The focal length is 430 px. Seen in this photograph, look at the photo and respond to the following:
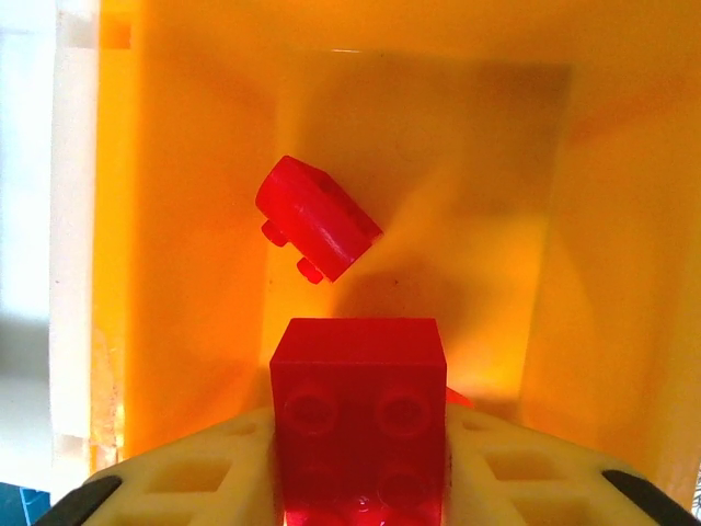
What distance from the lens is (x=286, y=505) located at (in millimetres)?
82

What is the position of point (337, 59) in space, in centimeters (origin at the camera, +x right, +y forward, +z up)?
(-0.6, 14.8, 7.1)

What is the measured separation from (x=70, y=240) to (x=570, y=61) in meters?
0.148

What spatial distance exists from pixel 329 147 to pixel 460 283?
67 millimetres

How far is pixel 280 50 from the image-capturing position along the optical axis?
14.5 cm

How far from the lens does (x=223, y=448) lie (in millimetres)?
72

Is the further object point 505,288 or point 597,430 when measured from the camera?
point 505,288

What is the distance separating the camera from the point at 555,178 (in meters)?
0.142

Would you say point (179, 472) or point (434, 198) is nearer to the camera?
point (179, 472)

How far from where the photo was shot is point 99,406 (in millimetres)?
92

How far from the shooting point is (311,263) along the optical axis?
12.4 cm

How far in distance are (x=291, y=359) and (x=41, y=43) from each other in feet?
0.579

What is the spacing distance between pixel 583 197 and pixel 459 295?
0.167ft

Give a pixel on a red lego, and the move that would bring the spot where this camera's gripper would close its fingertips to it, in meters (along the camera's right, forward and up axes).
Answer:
(358, 395), offset (0.000, -0.017, 0.012)

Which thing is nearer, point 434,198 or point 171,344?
point 171,344

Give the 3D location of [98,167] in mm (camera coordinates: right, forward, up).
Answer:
(-51, 84, 19)

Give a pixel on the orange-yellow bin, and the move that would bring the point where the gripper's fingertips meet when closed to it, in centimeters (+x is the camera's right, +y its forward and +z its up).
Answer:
[186,219], offset (-4.3, 1.5, 4.6)

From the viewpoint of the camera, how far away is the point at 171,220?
0.102m

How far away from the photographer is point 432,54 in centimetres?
14.2
